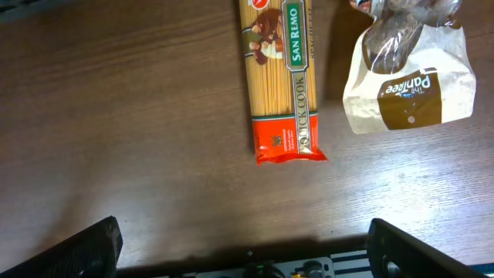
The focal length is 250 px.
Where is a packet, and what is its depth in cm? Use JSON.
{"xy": [411, 87], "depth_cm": 28.9}
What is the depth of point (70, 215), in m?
0.41
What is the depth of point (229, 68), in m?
0.33
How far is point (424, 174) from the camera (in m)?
0.33
